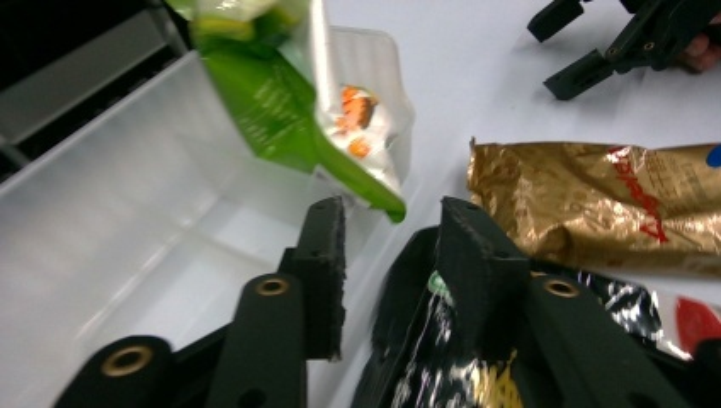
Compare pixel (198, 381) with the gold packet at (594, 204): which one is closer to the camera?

Pixel (198, 381).

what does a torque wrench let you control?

How tightly a fastener is turned

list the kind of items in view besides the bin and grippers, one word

Packets

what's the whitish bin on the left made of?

Translucent plastic

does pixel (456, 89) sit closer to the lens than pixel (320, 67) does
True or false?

False

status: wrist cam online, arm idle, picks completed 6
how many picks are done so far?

The status shows 6 picks completed.

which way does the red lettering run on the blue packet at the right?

That packet is gold, not blue

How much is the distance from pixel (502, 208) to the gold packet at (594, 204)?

Just about 4.5 cm.

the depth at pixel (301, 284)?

It's roughly 7.2 cm from the lens.

